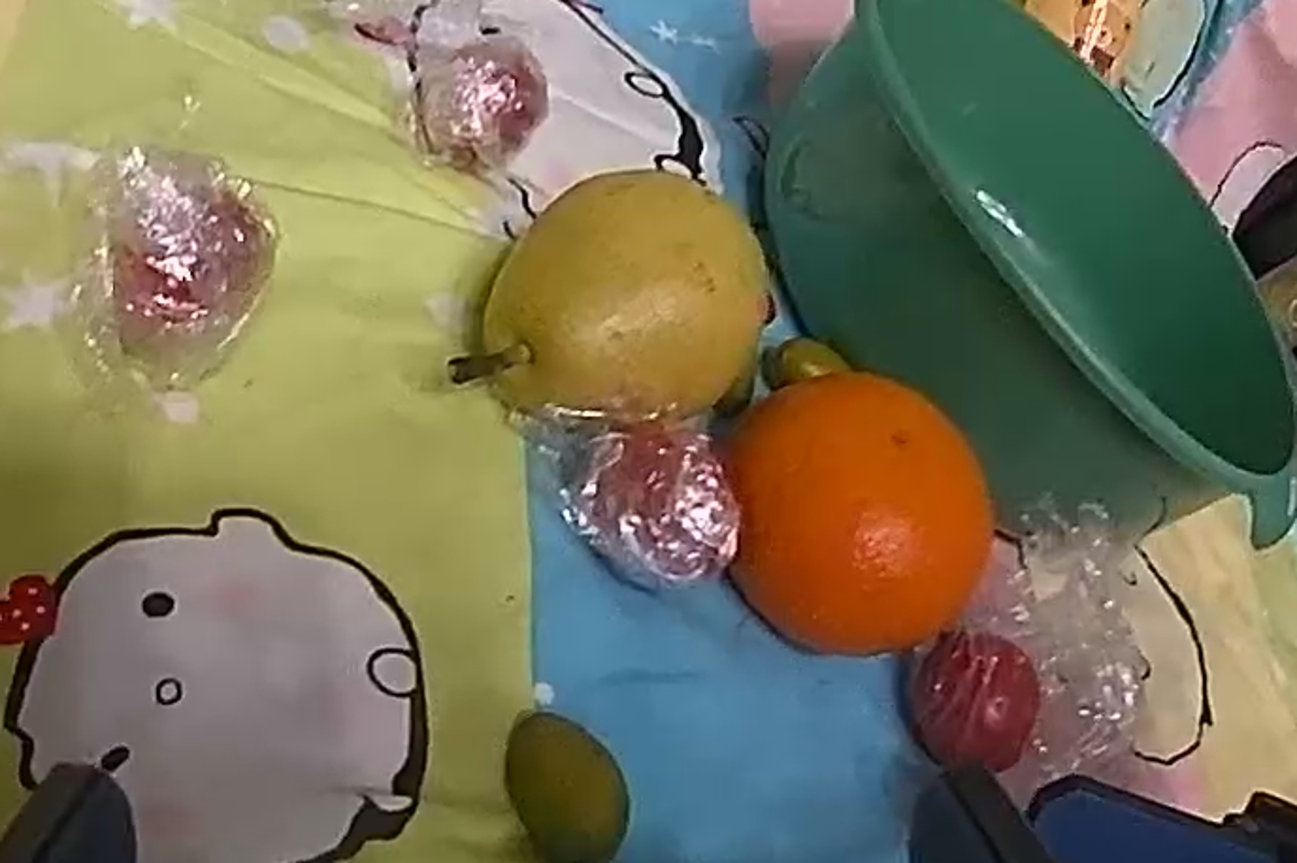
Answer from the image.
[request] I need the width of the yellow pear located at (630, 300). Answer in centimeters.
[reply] approx. 5.4 cm
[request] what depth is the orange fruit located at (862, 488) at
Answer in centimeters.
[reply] approx. 22.9 cm
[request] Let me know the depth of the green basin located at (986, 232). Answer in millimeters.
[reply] approx. 252 mm
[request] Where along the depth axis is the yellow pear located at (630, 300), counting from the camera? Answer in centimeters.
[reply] approx. 22.2 cm
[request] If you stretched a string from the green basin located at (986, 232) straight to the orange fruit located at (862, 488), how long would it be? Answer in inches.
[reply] approx. 3.0 in
